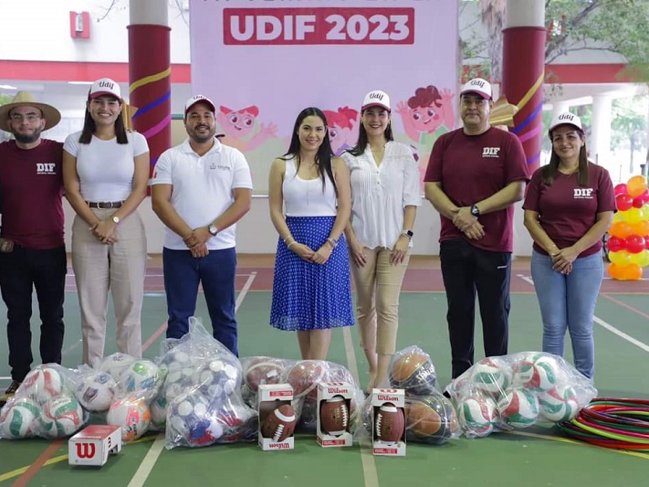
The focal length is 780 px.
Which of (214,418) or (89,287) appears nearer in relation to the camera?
(214,418)

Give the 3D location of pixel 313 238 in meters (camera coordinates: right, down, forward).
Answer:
(-0.07, -0.03, 4.85)

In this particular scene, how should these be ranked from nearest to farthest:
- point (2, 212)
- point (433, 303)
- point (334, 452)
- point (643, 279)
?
point (334, 452)
point (2, 212)
point (433, 303)
point (643, 279)

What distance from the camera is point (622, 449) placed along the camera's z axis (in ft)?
13.9

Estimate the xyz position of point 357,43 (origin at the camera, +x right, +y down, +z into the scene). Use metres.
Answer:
(0.49, -2.96, 11.60)

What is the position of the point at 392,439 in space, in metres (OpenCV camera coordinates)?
(0.36, 1.03, 4.12)

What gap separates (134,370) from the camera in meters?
4.48

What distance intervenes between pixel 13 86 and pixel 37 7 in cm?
254

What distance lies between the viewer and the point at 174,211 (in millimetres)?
4911

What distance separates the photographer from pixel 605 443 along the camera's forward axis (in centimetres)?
426

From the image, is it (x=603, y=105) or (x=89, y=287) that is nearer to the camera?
(x=89, y=287)

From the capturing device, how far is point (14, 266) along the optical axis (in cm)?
490

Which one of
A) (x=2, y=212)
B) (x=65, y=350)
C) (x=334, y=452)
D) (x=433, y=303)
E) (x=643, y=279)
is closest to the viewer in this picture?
(x=334, y=452)

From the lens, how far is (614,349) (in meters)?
6.49

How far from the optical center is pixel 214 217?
4.94 meters

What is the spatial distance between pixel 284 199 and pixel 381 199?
2.04 feet

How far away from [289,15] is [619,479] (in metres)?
9.14

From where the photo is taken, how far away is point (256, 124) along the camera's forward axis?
11657 millimetres

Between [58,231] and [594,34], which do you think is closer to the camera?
[58,231]

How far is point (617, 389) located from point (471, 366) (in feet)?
3.99

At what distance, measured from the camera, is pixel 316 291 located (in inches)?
191

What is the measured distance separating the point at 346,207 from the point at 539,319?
3610mm

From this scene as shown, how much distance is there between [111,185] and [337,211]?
1435 millimetres
